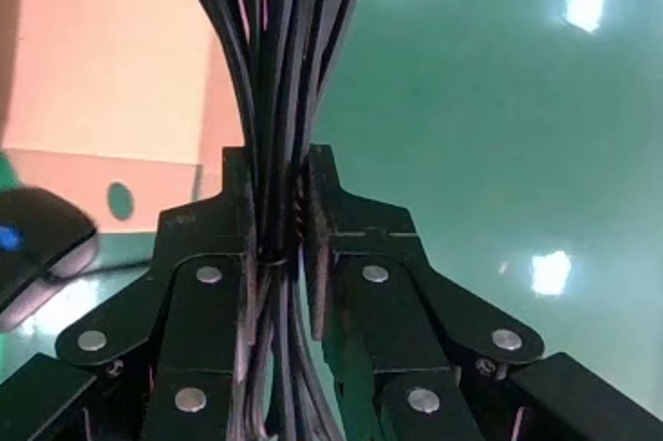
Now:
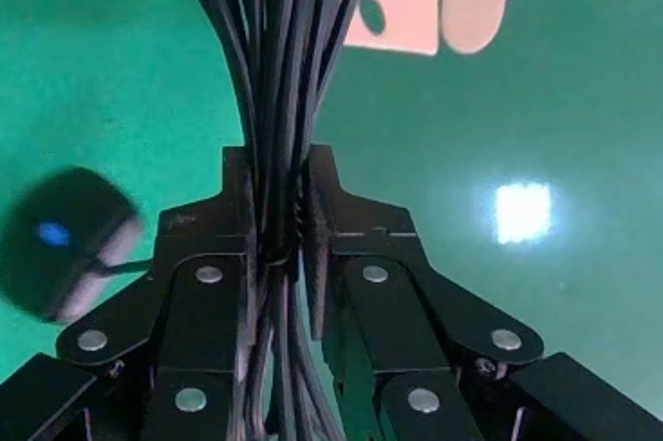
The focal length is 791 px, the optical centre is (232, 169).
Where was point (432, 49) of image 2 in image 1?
hidden
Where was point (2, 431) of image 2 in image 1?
on the gripper
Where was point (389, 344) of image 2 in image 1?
on the gripper
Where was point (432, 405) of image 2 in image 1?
on the gripper
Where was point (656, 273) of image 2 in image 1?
hidden
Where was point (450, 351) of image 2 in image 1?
on the gripper
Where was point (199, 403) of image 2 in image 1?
on the gripper
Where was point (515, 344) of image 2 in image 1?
on the gripper
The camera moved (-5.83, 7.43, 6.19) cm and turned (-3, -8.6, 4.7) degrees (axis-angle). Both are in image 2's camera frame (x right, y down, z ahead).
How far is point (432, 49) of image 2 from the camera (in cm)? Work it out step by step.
In image 1: hidden, so can't triangulate
Depth ~ 45.9 cm
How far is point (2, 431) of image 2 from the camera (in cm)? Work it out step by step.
In image 1: it moves with the camera, so can't triangulate
Depth ~ 8.5 cm
